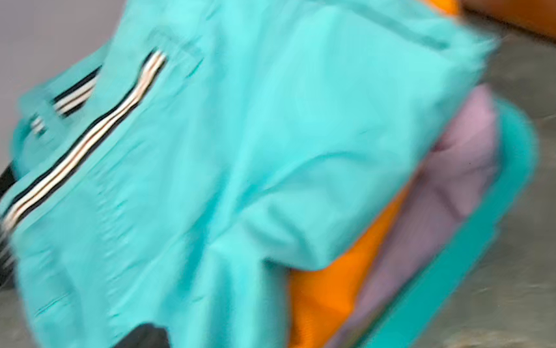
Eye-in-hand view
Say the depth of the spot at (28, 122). 37.1 cm
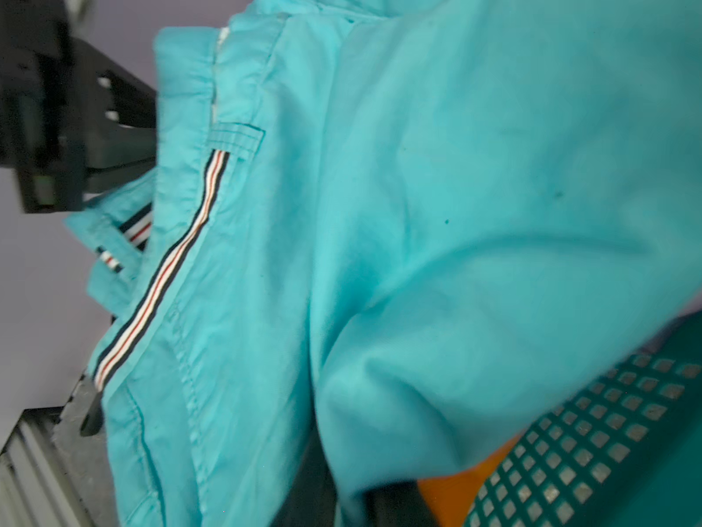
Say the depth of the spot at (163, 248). 14.8 cm
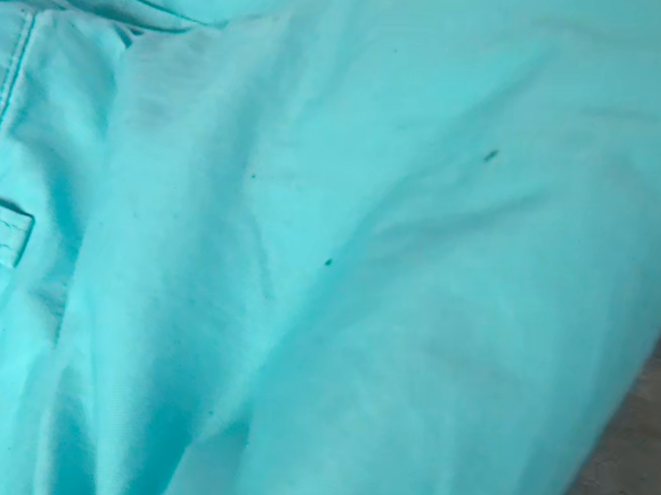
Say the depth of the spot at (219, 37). 16.3 cm
